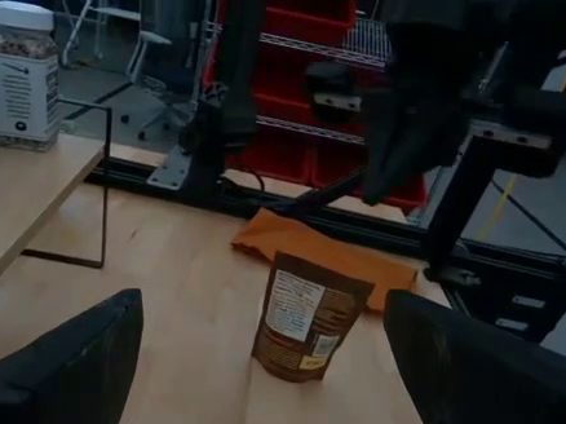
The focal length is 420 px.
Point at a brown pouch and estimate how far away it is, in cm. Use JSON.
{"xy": [315, 297], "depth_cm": 33.7}
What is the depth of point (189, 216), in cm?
60.8
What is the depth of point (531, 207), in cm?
300.4
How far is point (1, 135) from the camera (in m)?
0.343
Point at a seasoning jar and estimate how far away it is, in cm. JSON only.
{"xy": [22, 52], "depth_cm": 31.2}
